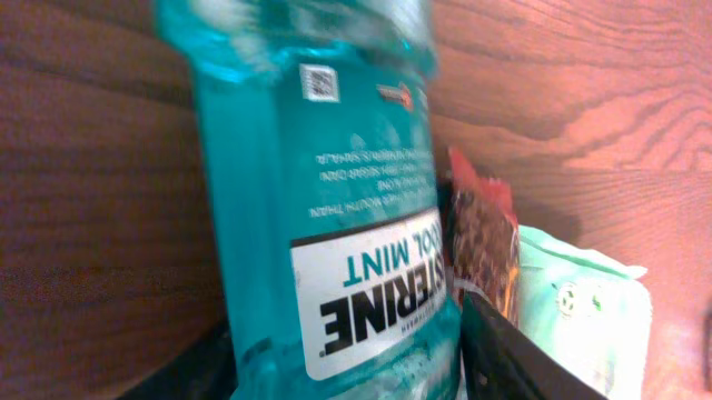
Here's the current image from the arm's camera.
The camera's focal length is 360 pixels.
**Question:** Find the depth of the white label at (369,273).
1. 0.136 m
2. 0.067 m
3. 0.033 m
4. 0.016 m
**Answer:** 2. 0.067 m

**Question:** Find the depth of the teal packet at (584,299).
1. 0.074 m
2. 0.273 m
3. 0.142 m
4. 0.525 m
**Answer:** 3. 0.142 m

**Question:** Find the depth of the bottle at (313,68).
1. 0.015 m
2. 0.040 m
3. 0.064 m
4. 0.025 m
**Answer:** 3. 0.064 m

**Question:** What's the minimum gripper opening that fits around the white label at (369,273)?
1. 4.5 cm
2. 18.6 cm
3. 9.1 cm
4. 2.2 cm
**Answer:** 4. 2.2 cm

